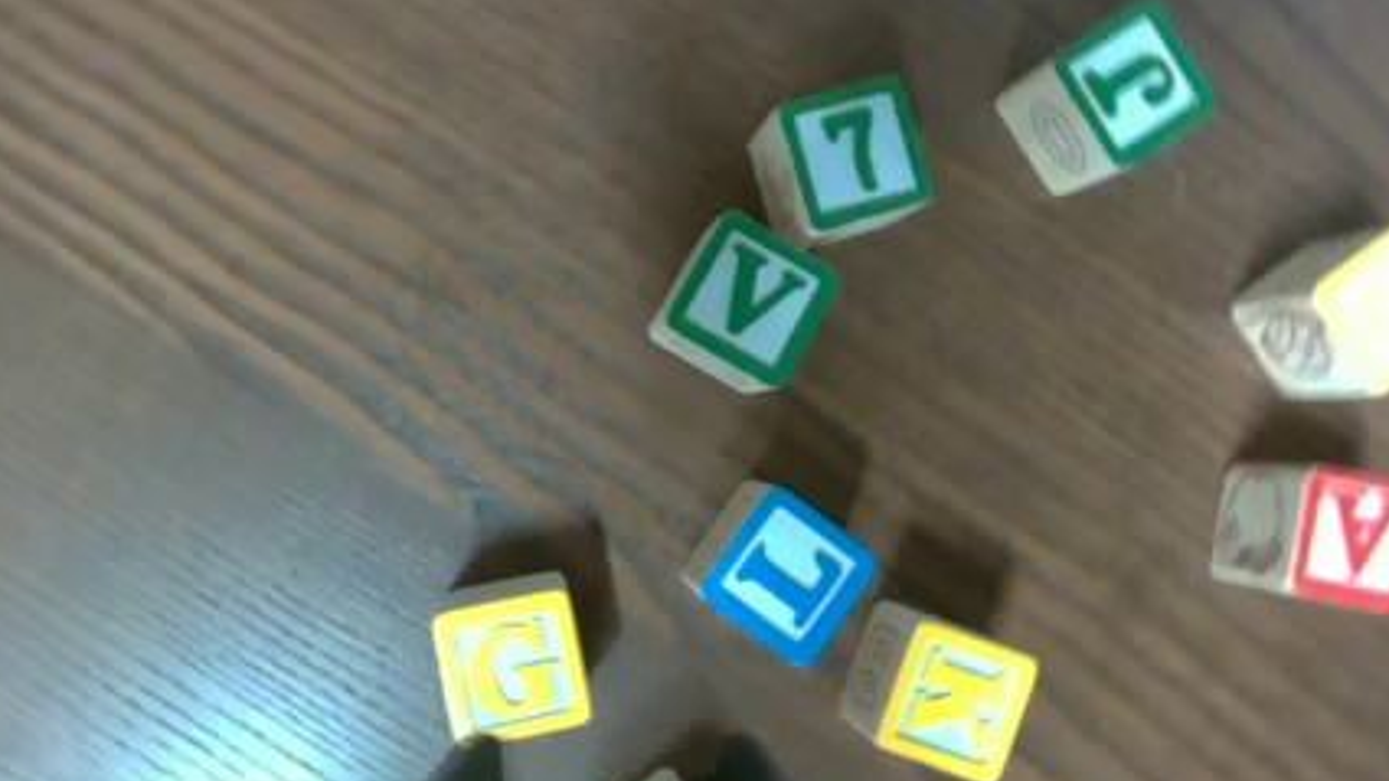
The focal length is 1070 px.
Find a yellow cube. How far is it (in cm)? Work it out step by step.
Position in the image: (508, 648)
Edges: (495, 587), (526, 737)
Apparent size = sqrt((526 - 495)^2 + (737 - 587)^2) = 153 px
Actual size ≈ 3.3 cm
Distance from the camera = focal length * actual size / apparent size = 1070 * 3.3 / 153 = 23.1 cm
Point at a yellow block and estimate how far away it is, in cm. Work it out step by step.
Position in the image: (965, 678)
Edges: (934, 765), (981, 639)
Apparent size = sqrt((981 - 934)^2 + (765 - 639)^2) = 134 px
Actual size ≈ 3.0 cm
Distance from the camera = focal length * actual size / apparent size = 1070 * 3.0 / 134 = 24.0 cm
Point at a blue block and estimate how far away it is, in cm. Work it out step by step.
Position in the image: (792, 576)
Edges: (735, 540), (848, 617)
Apparent size = sqrt((848 - 735)^2 + (617 - 540)^2) = 137 px
Actual size ≈ 3.1 cm
Distance from the camera = focal length * actual size / apparent size = 1070 * 3.1 / 137 = 24.2 cm
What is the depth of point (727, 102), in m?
0.265
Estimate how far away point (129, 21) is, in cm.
25.6
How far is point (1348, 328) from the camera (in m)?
0.244
